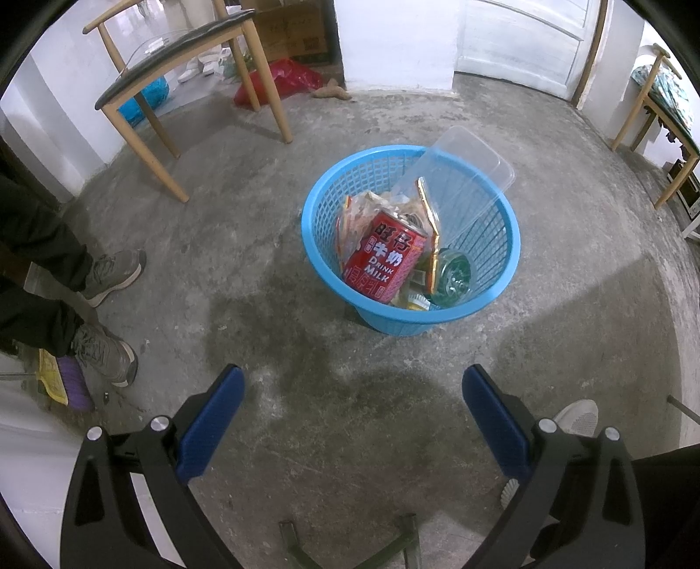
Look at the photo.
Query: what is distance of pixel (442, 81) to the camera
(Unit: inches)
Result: Looks like 26.4 in.
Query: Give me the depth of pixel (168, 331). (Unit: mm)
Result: Around 479 mm.
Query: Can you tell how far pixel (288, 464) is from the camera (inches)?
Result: It's roughly 14.5 in from the lens.
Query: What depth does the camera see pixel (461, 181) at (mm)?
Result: I'd estimate 282 mm.
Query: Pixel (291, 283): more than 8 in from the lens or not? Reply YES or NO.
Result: YES.
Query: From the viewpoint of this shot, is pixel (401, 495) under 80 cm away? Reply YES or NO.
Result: YES.
